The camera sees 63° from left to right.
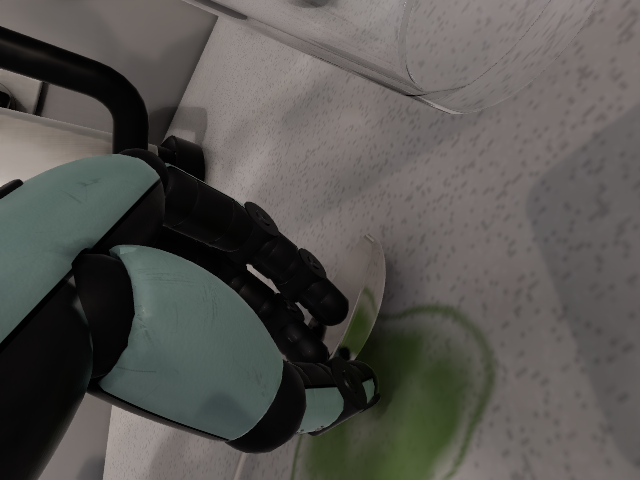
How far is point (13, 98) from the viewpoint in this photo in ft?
1.707

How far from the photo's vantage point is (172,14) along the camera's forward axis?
1.630 feet

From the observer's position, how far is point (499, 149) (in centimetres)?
13.3

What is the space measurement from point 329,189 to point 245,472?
116 mm

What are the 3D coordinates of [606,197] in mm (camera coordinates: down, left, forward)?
(-8, -57, 104)

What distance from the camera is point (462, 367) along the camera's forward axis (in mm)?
124

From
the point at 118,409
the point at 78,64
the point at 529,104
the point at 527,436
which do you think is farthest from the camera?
the point at 118,409

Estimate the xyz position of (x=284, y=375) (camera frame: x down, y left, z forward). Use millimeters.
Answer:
(26, 7, 100)

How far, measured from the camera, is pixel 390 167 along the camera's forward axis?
17.4 cm

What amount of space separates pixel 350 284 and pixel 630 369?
89mm

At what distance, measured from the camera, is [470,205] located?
0.137m

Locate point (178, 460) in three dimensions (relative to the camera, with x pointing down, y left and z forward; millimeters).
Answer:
(115, 74, 273)

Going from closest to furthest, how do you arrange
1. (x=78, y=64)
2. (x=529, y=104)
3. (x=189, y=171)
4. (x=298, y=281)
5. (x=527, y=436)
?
(x=527, y=436)
(x=529, y=104)
(x=298, y=281)
(x=78, y=64)
(x=189, y=171)

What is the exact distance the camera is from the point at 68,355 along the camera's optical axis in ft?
0.211

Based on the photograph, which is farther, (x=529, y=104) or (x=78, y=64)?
(x=78, y=64)

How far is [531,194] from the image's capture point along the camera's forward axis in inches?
4.74

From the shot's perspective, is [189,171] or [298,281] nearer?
[298,281]

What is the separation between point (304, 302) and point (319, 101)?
11.8 cm

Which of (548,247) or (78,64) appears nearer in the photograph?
(548,247)

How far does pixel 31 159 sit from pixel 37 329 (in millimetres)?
314

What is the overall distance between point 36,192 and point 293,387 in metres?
0.056

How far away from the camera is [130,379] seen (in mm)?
76

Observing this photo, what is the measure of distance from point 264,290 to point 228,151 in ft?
0.687
